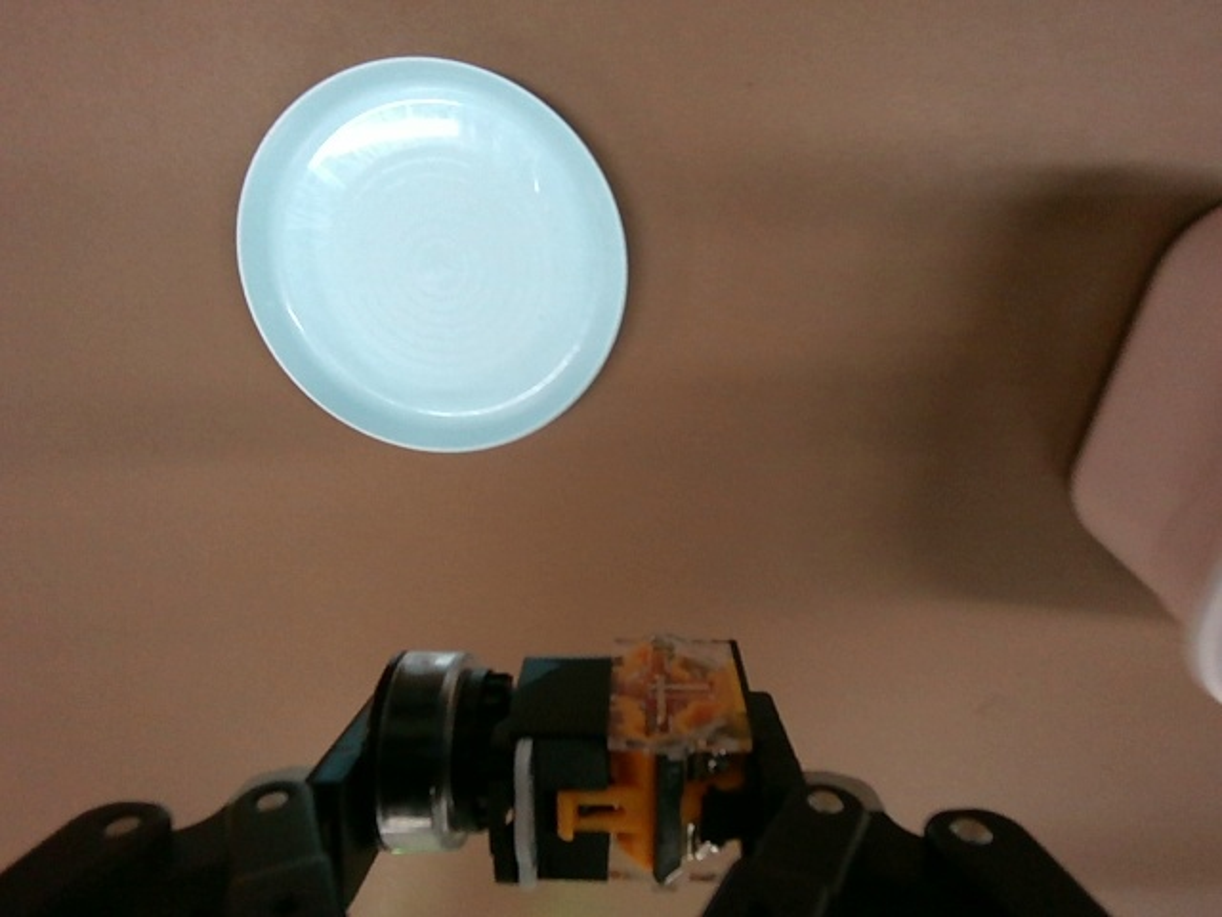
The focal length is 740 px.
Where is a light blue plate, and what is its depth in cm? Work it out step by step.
Position in the image: (434, 256)
Opposite edges: (341, 73), (522, 435)
Size in pixels = √((522 − 341)² + (435 − 73)²) = 405 px
Physical size ≈ 18.5 cm
Distance = focal length × physical size / size in pixels = 740 × 18.5 / 405 = 33.8 cm
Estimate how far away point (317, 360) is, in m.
0.38
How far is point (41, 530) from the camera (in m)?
0.42
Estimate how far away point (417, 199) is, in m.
0.35
